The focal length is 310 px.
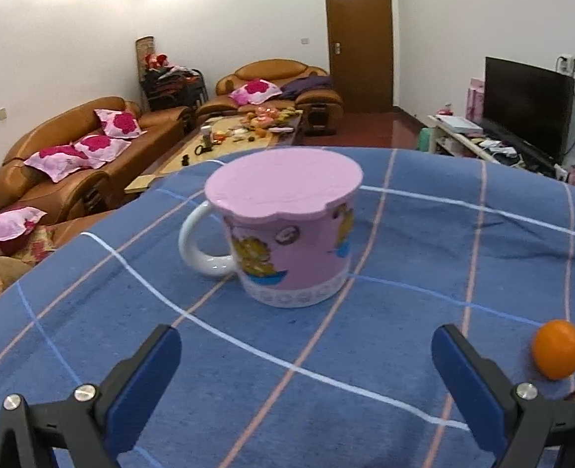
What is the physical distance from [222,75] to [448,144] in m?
3.14

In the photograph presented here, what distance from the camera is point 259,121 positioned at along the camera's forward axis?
1.83m

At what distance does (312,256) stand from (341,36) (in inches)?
164.64

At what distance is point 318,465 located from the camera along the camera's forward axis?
0.11 meters

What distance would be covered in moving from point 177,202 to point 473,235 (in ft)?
0.89

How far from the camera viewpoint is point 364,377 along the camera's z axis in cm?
15.1

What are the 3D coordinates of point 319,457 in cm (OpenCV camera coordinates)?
(1.4, 10.5, 11.5)

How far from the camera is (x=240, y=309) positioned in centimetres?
20.8

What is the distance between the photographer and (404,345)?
0.17m

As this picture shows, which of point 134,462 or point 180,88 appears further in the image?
point 180,88

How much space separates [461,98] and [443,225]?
2598mm

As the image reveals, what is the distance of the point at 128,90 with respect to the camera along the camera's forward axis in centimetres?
336.1

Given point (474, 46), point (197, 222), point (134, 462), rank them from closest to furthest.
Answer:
1. point (134, 462)
2. point (197, 222)
3. point (474, 46)

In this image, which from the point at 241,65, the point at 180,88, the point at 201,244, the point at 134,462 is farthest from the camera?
the point at 241,65

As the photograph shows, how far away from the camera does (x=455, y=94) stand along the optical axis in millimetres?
2219

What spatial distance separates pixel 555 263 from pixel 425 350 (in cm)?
14.4

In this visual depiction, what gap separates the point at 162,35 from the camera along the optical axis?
3.32 m

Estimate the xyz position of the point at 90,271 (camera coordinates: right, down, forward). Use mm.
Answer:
(-165, 29, 213)

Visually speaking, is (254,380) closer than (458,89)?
Yes

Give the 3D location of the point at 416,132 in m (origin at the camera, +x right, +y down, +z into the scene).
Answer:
(1.492, -1.198, 3.187)

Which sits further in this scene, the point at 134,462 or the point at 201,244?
the point at 201,244

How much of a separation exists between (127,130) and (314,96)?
1.87m

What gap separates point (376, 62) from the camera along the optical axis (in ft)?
11.62
